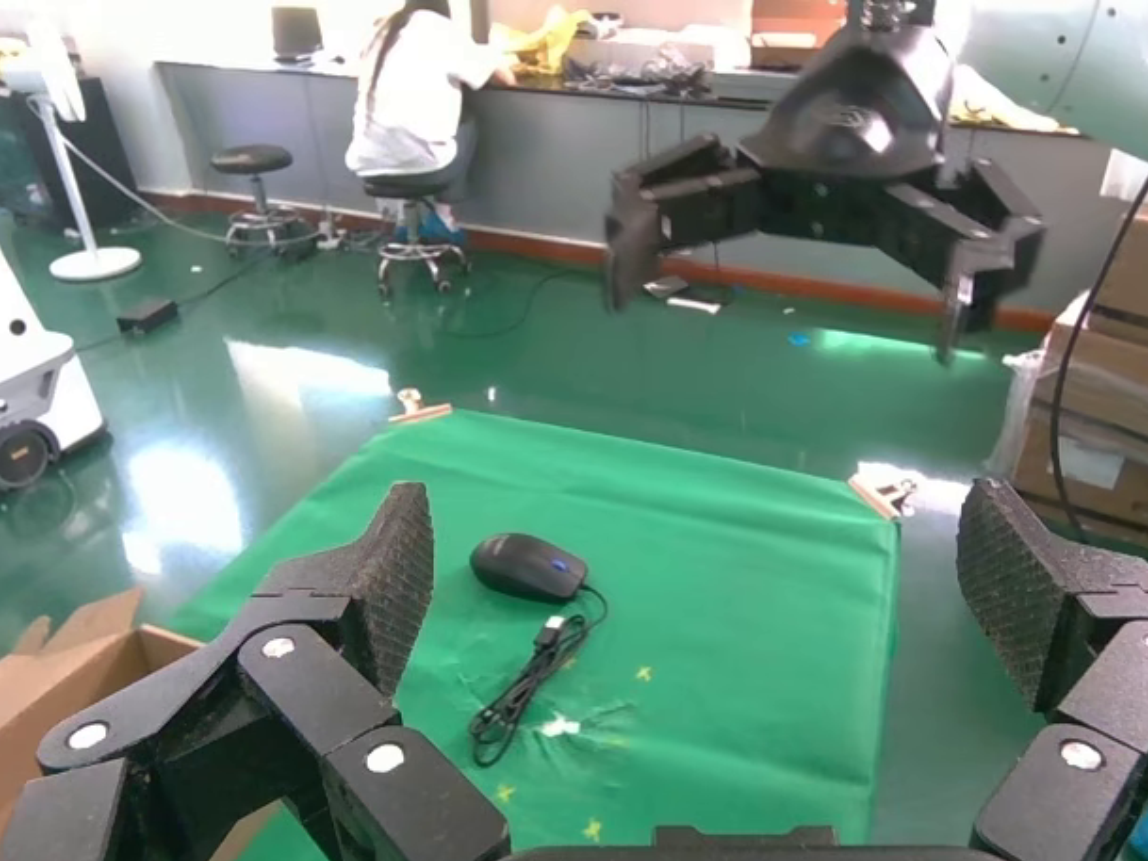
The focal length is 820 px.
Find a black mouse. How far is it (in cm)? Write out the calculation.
Position in the image: (528, 564)
Edges: (472, 552), (586, 581)
Size in the image = √((586 − 472)² + (581 − 552)²) = 118 px
Real size ≈ 10.8 cm
Distance from the camera = focal length × real size / size in the image = 820 × 10.8 / 118 = 75.1 cm
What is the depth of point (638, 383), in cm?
266.9
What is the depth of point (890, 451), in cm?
233.6
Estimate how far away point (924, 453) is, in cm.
233.5
